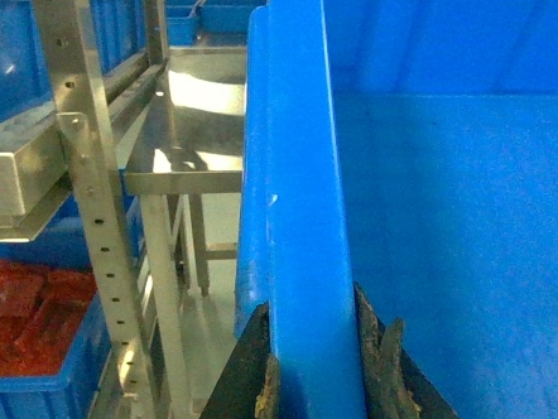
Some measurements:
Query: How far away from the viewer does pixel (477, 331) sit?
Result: 24.7 cm.
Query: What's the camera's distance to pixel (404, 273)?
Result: Approximately 26.1 cm.
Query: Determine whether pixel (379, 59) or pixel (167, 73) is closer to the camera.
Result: Pixel (379, 59) is closest.
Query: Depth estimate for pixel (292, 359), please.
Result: The depth is 8.2 cm.
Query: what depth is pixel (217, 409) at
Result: Pixel (217, 409) sits about 6.9 cm away.
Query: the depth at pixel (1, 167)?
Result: Roughly 50.5 cm.
